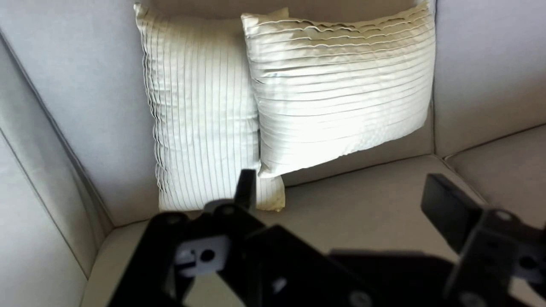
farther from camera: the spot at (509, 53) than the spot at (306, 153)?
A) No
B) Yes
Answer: B) Yes
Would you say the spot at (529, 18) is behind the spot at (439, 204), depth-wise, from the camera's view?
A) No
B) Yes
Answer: B) Yes
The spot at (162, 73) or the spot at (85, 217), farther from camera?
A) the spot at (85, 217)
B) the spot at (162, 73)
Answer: A) the spot at (85, 217)
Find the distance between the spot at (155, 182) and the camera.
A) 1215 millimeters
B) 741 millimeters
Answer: B) 741 millimeters
